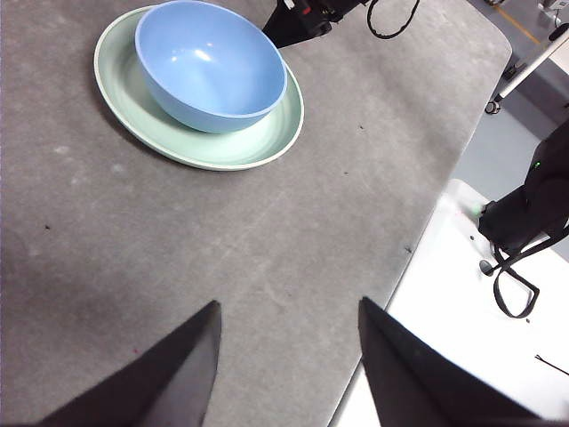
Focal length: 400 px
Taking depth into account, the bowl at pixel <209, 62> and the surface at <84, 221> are twenty-one centimetres apart.
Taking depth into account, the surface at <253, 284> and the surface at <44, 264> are fifteen centimetres apart.
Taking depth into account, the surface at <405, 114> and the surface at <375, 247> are twenty-two centimetres apart.
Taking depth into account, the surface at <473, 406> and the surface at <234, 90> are thirty-nine centimetres apart.
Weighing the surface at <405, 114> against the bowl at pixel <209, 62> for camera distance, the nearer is the bowl at pixel <209, 62>.
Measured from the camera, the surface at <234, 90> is forty-two centimetres away.
